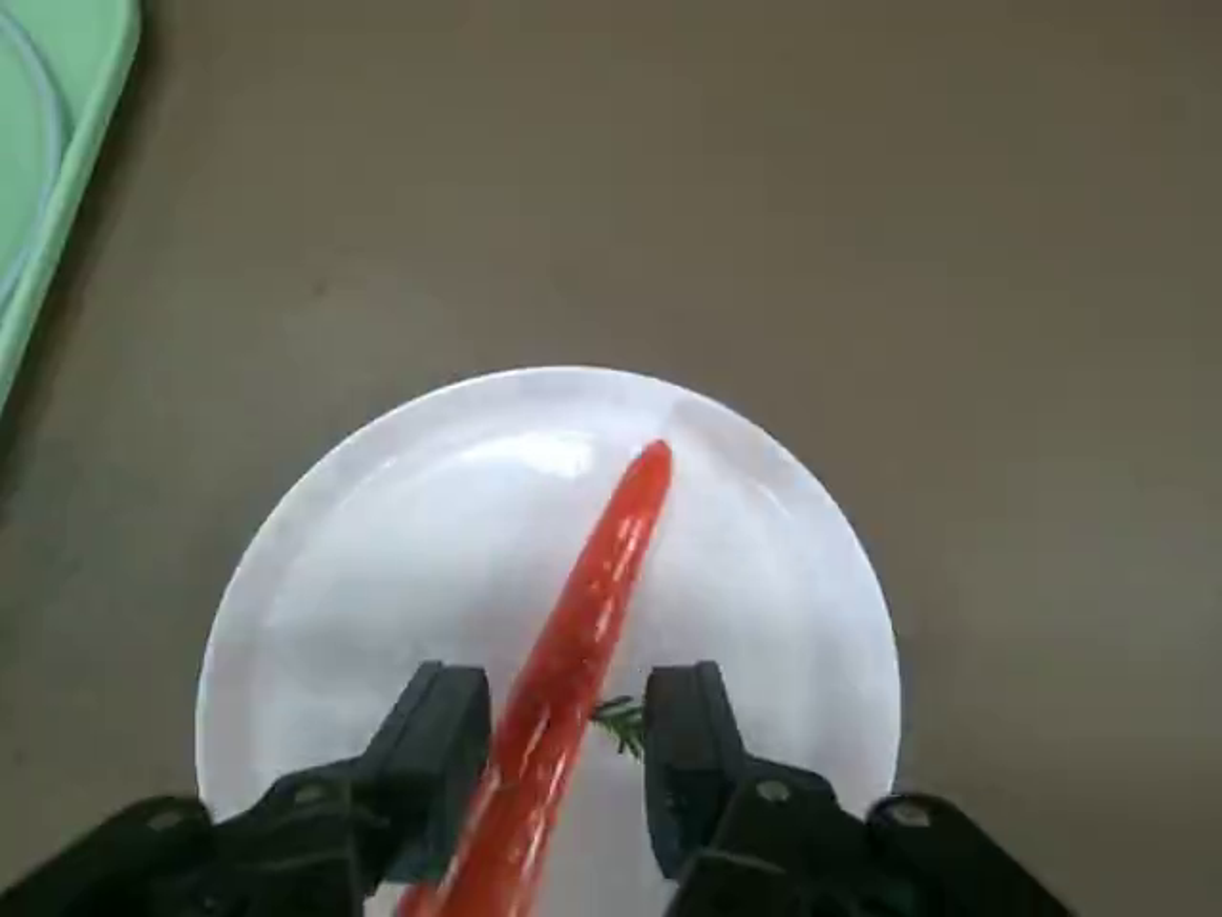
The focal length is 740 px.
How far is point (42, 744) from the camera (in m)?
0.20
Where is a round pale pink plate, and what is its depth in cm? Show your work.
Position in the image: (426, 543)
Opposite edges: (226, 594), (879, 588)
Span in the image = sqrt((879 - 226)^2 + (594 - 588)^2) = 653 px
Physical span: about 17.5 cm
Distance from the camera = focal length * physical span / span in the image = 740 * 17.5 / 653 = 19.8 cm
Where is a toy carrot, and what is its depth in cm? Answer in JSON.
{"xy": [493, 874], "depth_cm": 18.2}
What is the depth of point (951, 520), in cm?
23.2
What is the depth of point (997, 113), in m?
0.25
